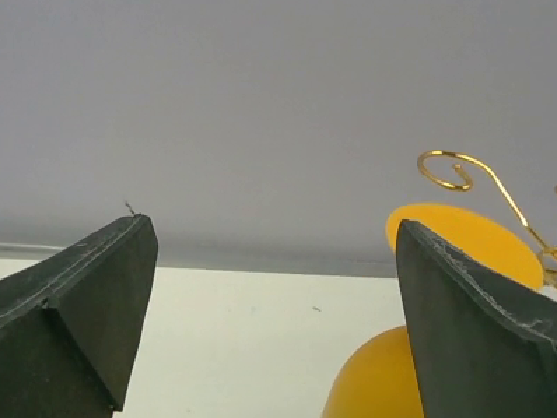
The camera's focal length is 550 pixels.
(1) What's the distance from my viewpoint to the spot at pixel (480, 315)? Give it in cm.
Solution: 8.3 cm
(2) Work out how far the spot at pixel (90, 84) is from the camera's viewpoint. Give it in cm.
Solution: 63.2 cm
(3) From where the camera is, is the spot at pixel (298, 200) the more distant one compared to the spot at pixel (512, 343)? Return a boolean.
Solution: true
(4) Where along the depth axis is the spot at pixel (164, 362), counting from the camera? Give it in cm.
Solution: 61.3 cm
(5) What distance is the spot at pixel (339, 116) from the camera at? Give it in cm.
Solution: 69.2 cm
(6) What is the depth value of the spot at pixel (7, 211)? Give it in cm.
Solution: 71.8 cm
